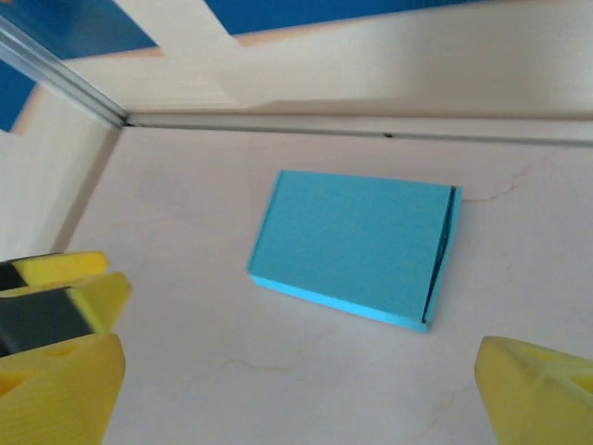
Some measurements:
If the blue strip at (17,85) were pushed a little toward the right edge of the frame, would it get farther from the centre?
A. no
B. yes
A.
The blue strip would fall on which page of a book spread, right or left, if the image is printed mirrored?
A. right
B. left
A.
